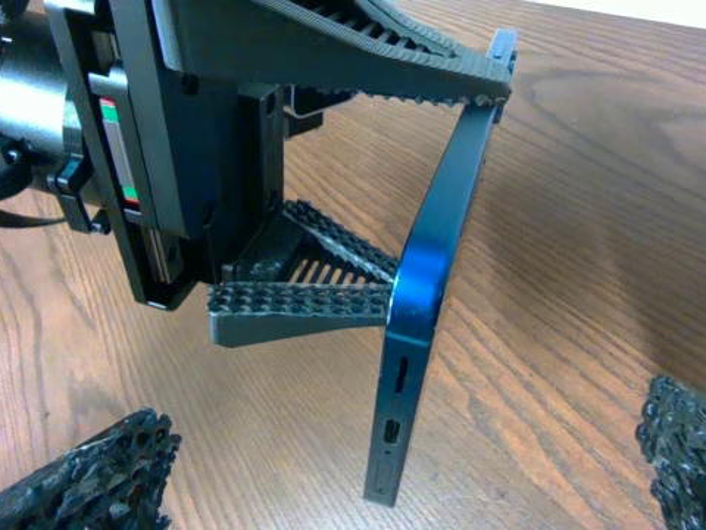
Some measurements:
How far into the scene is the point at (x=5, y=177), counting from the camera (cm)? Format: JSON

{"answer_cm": 13.7}

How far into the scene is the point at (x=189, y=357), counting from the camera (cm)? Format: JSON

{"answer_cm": 40.1}

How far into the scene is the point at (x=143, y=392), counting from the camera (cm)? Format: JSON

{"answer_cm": 40.2}

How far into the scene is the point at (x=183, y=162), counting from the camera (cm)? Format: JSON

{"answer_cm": 12.3}

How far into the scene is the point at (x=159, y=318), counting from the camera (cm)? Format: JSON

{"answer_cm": 44.3}

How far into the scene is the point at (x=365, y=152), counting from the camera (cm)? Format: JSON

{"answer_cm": 44.5}

